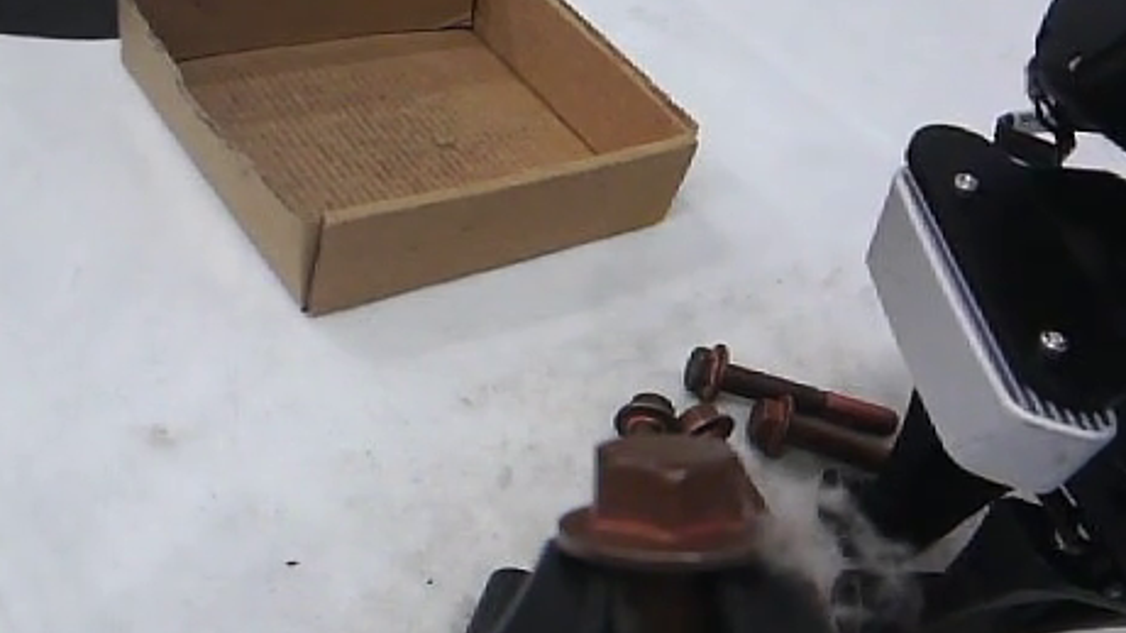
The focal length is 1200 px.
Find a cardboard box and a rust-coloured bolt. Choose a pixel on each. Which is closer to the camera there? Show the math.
Cardboard box: pixel (406, 120), depth: about 47.1 cm
Rust-coloured bolt: pixel (711, 377), depth: about 39.0 cm
Comparison: 39.0 < 47.1
Closer: rust-coloured bolt
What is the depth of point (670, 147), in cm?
43.6
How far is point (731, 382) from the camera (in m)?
0.394
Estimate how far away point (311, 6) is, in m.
0.487
